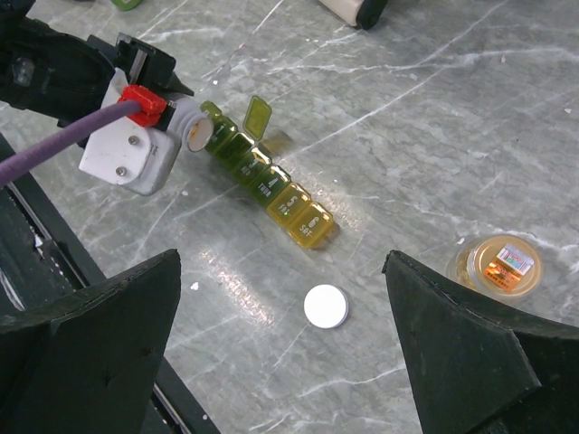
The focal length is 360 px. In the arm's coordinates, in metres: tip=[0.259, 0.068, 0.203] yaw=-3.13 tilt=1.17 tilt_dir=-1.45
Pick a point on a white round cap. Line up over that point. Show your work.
White round cap: pixel (327, 302)
Going straight down, the gripper lands at: (348, 290)
Gap right in the picture: about -0.019 m
Gap up in the picture: about -0.011 m
Picture right, in the arm's axes = (cos(yaw), sin(yaw)) = (cos(-3.13), sin(-3.13)) = (-1.000, -0.012)
Picture up, in the arm's axes = (-sin(yaw), cos(yaw)) = (0.012, -1.000)
Move = gap right * picture right + gap up * picture up = -0.019 * (-1.000, -0.012) + (-0.011) * (0.012, -1.000) = (0.019, 0.011) m
Goal = tip + move = (0.259, 0.068) + (0.019, 0.011) = (0.278, 0.079) m
Length of the move = sqrt(0.019^2 + 0.011^2) = 0.022 m
Lined up already (within 0.02 m)? 0.022 >= 0.02, so no
